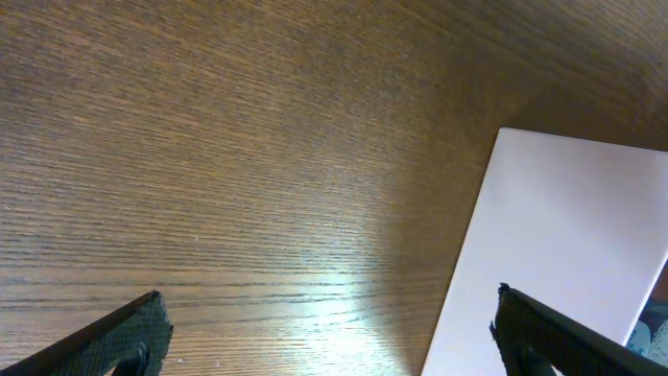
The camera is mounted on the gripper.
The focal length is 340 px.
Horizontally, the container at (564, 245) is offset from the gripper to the right.
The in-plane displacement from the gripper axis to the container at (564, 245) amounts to 11.1 cm to the right and 2.3 cm down.
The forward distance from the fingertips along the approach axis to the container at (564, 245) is 6.2 cm.
